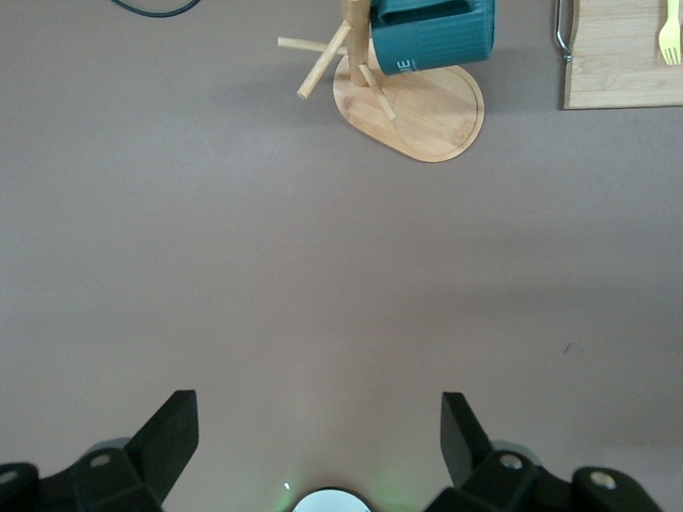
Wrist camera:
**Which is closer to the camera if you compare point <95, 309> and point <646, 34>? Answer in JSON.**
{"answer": "point <646, 34>"}

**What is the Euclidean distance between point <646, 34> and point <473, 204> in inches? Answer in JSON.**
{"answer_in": 12.2}

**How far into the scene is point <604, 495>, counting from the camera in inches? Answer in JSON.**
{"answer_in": 3.6}

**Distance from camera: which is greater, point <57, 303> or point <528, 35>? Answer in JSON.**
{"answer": "point <57, 303>"}

